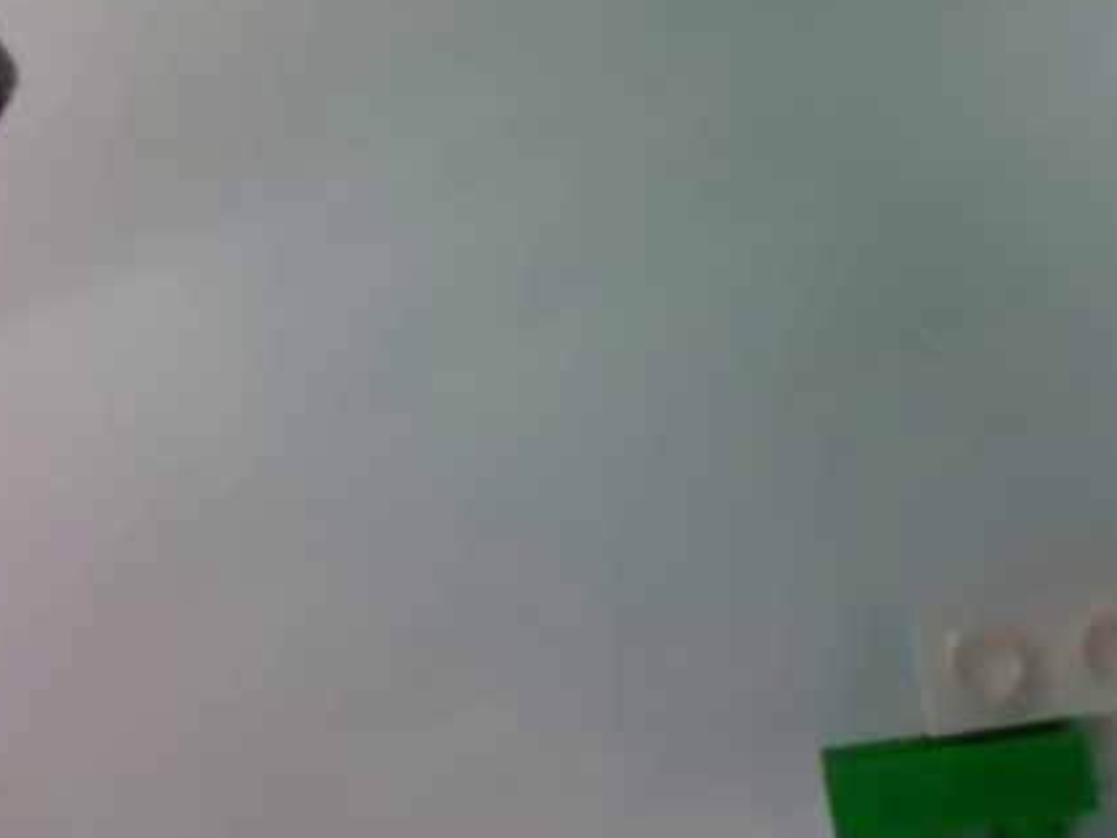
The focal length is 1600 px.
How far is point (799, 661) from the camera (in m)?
0.207
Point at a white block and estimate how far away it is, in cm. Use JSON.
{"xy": [1075, 653], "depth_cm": 20.1}
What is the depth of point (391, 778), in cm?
20.5
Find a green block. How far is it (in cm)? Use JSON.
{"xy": [903, 794], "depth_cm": 19.1}
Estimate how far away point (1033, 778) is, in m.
0.191
